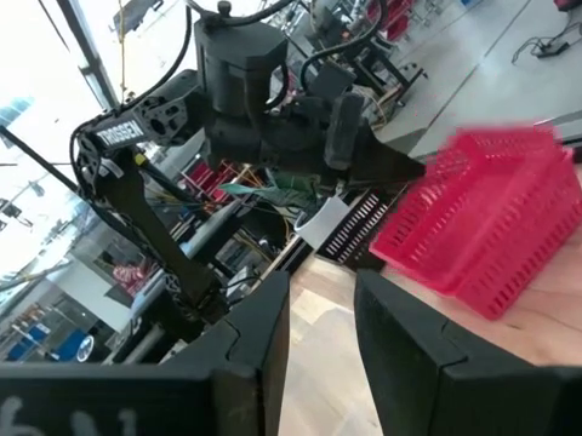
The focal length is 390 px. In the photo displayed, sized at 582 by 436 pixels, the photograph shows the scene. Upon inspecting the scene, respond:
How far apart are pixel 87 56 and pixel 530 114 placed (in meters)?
3.224

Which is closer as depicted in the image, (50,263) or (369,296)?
(369,296)

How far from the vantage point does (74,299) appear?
354.1 centimetres

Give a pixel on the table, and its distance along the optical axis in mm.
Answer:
[554,300], 284 mm

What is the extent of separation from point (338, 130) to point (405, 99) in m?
4.138

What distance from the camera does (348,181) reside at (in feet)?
1.239

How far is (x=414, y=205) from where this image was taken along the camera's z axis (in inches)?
15.82

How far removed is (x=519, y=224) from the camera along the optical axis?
0.298m

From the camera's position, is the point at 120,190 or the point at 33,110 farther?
the point at 33,110

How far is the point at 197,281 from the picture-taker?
72.5cm

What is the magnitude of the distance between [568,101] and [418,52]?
261.1 centimetres

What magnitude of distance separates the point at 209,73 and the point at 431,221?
10.02 inches

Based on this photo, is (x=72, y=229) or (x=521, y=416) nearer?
(x=521, y=416)

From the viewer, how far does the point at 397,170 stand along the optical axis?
15.06 inches

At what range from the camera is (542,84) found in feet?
8.559

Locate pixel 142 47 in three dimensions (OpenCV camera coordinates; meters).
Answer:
(-1.333, -1.527, 3.507)

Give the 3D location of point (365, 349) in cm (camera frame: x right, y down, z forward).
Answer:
(1.8, 3.1, 9.3)

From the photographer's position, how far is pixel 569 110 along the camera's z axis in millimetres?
2190
